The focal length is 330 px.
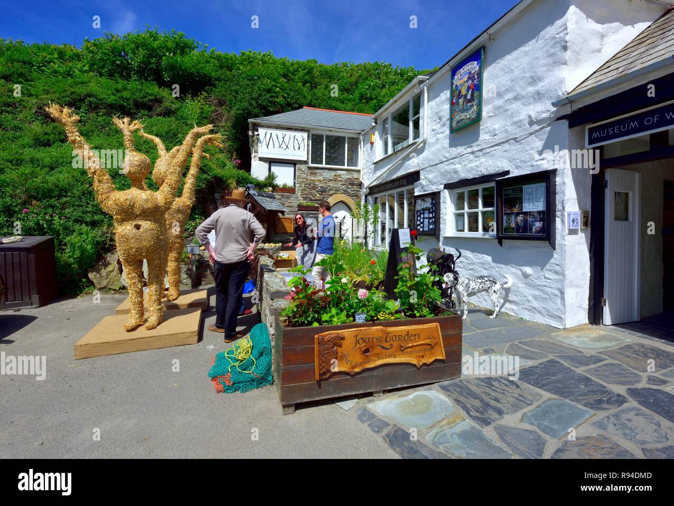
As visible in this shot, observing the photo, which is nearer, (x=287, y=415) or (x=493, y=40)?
(x=287, y=415)

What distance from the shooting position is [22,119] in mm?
13948

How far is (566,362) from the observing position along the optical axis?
3832mm

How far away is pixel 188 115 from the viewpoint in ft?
57.6

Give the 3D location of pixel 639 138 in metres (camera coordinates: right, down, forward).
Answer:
(4.64, -1.75, 5.05)

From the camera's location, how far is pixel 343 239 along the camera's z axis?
13.3 m

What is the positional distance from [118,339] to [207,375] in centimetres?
152

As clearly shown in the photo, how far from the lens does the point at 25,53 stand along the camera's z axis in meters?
19.3

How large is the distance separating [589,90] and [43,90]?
868 inches

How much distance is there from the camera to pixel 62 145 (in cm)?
1246

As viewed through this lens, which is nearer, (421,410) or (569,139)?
(421,410)

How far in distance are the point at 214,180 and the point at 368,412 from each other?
35.2ft

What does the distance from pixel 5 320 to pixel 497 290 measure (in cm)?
872

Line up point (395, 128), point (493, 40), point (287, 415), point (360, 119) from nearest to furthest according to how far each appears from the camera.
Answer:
point (287, 415) < point (493, 40) < point (395, 128) < point (360, 119)

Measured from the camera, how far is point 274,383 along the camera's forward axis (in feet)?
11.5

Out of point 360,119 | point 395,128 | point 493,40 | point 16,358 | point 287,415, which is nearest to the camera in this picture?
point 287,415

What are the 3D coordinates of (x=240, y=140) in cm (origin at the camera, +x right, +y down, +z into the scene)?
(-609, -705, 2055)

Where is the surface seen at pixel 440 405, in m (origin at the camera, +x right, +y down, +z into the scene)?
(0.95, 1.40, 3.01)

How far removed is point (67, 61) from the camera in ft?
68.7

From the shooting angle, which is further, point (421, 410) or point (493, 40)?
point (493, 40)

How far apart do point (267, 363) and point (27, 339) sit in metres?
4.10

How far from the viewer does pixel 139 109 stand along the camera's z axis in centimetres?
1711

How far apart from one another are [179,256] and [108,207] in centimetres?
223
